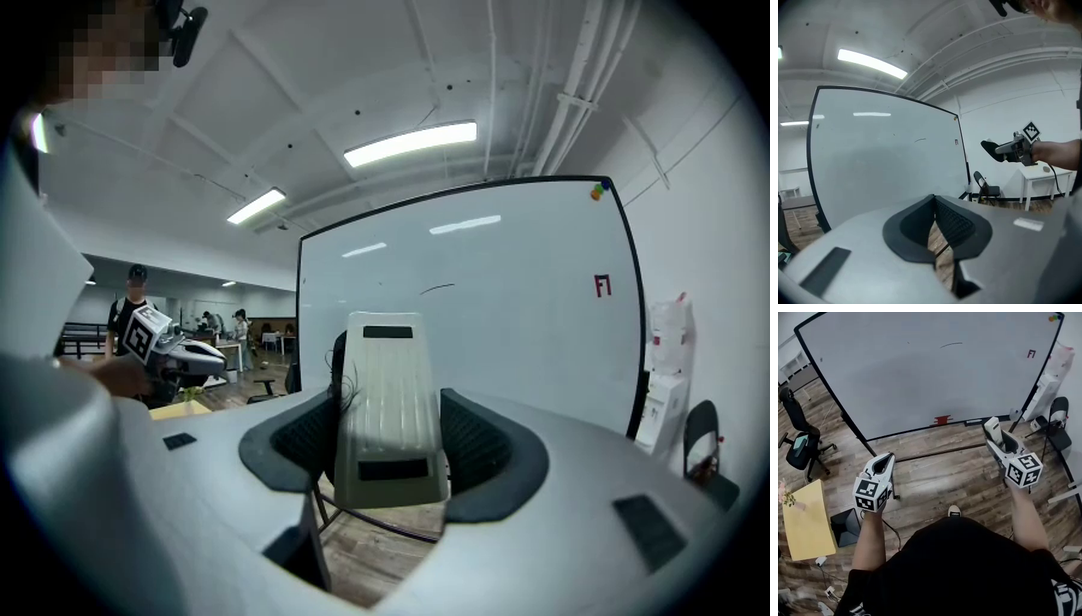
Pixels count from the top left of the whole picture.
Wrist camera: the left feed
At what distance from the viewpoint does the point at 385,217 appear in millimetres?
602

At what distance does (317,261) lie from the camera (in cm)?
73.3

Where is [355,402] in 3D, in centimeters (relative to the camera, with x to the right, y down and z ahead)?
(-1.6, 5.2, 8.7)

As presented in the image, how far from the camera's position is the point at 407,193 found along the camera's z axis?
3090 millimetres

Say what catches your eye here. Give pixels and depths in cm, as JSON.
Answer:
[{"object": "eraser", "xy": [385, 386], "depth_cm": 9.1}, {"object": "ceiling lights", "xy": [409, 141], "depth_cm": 133.8}]

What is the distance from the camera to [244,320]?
3.972 meters

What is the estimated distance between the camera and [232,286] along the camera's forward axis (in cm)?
524.1

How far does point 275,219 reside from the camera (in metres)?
3.633

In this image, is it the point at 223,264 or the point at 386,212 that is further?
the point at 223,264

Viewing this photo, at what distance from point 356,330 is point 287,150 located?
131.83 inches

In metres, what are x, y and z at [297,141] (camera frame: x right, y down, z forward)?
(-1.263, -2.305, 1.946)

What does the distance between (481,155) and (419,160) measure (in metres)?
0.940

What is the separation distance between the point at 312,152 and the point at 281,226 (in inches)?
86.33

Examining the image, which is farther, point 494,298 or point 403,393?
point 494,298

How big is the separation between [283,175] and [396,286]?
3410mm

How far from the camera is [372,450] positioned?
0.076 metres

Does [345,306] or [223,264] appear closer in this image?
[345,306]

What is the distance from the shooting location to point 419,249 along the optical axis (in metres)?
0.536
